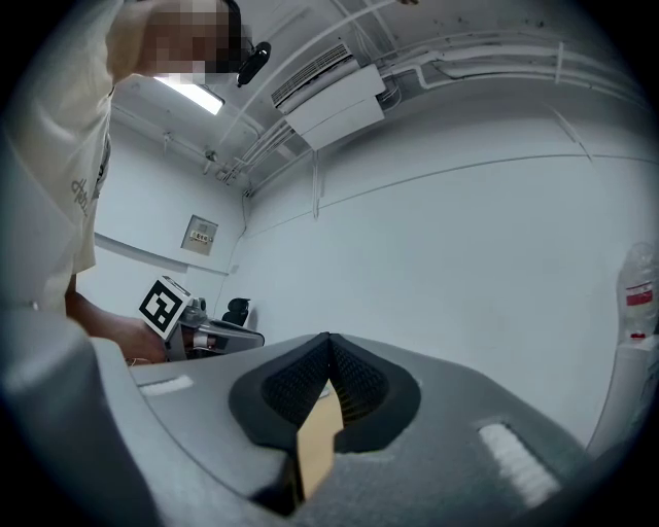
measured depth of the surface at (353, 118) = 114 cm
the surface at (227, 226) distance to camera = 232 cm
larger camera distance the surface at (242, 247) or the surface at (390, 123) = the surface at (242, 247)
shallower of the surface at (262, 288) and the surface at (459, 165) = the surface at (459, 165)
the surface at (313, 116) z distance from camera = 115 cm
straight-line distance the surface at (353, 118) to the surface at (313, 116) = 37 cm
